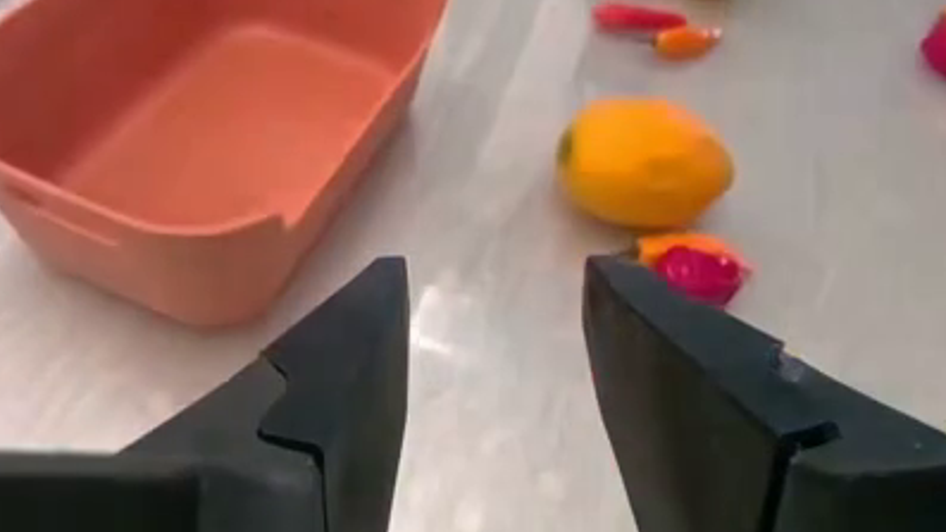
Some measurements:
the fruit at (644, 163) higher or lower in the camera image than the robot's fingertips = higher
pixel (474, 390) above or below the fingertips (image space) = below
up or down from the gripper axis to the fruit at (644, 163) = down
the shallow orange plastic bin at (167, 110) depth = 15 in
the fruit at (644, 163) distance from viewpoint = 13 in
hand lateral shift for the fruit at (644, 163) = right 3 in
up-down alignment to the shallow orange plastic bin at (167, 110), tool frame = down 2 in
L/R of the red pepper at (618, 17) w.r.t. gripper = right
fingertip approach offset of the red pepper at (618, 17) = 14 in
